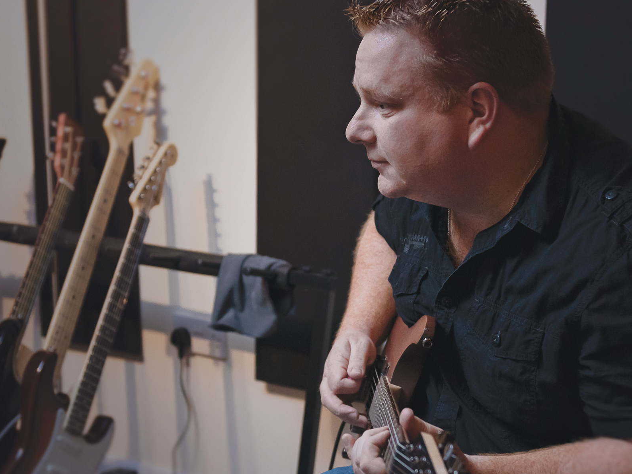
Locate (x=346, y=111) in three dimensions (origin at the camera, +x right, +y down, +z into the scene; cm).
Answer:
(7, -30, 149)

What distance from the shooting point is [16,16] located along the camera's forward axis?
1.79 meters

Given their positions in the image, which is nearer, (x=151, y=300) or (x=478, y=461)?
(x=478, y=461)

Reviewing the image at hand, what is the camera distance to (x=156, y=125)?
1.73m

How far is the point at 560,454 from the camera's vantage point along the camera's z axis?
2.74 feet

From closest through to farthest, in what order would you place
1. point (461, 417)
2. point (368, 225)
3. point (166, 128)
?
point (461, 417), point (368, 225), point (166, 128)

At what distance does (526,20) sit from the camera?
3.02 ft

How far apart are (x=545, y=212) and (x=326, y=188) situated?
0.72 metres

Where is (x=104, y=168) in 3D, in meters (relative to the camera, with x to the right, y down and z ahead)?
(-0.61, -0.20, 1.72)

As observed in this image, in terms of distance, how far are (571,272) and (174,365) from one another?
1.30 metres

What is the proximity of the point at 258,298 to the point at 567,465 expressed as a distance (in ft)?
2.66

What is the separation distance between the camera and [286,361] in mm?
1652

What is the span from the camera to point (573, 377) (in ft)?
2.85

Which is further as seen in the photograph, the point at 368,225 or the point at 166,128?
the point at 166,128

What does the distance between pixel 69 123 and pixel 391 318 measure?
107cm

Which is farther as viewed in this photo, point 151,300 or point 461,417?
point 151,300

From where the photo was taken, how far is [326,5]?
1469 mm

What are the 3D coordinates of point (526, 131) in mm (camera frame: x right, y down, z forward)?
(313, -158, 948)

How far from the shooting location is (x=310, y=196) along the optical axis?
61.6 inches

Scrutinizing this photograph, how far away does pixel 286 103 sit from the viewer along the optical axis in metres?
1.54

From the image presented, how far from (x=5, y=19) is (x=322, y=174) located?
1.12 m

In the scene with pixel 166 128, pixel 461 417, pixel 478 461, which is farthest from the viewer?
pixel 166 128

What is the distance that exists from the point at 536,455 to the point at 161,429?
1355 mm
